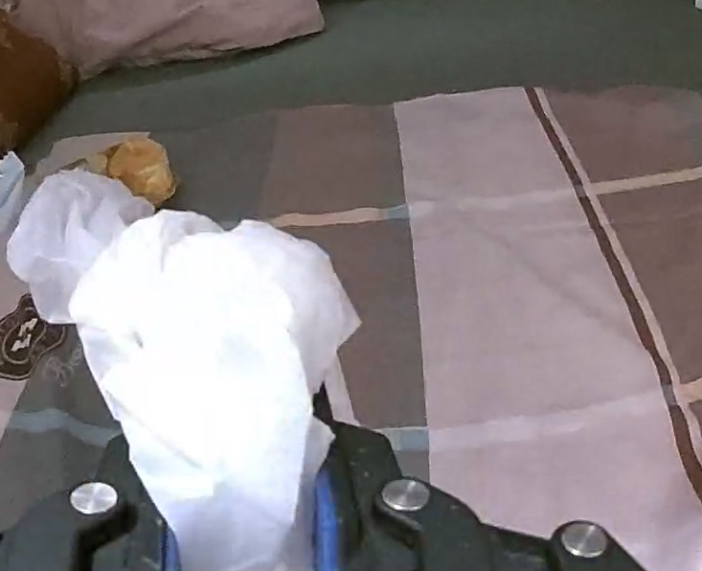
1. please estimate depth for the spot at pixel column 397, row 347
Measure in inches. Just the number.
14.5
2. Which is the more distant of the spot at pixel column 450, row 262 and the spot at pixel column 207, row 262?
spot at pixel column 450, row 262
3. I need to know which is nearer the camera, the spot at pixel column 408, row 340 or the white plastic bag near column 208, row 343. Not visible? Then just say "null".
white plastic bag near column 208, row 343
